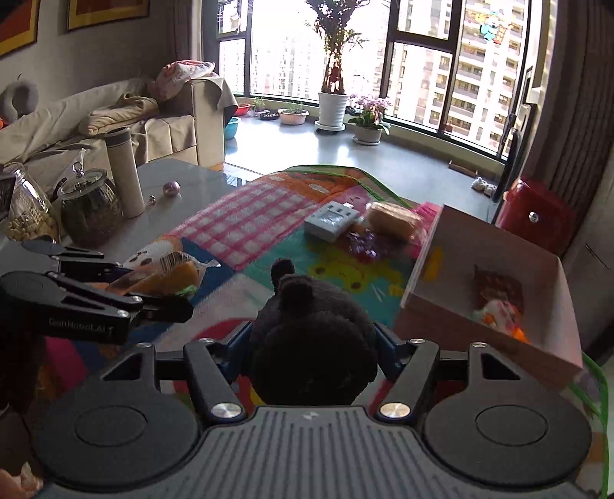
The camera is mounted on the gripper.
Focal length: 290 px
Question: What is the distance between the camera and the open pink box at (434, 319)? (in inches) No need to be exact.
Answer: 9 inches.

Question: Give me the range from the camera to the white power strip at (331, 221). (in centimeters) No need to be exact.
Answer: 39 centimeters.

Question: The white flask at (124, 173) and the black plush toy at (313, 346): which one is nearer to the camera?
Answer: The black plush toy.

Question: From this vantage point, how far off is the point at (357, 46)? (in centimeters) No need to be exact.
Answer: 241 centimeters.

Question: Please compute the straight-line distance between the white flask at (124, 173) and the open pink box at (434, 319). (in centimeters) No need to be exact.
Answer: 69 centimeters.

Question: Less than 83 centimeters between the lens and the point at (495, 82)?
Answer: No.

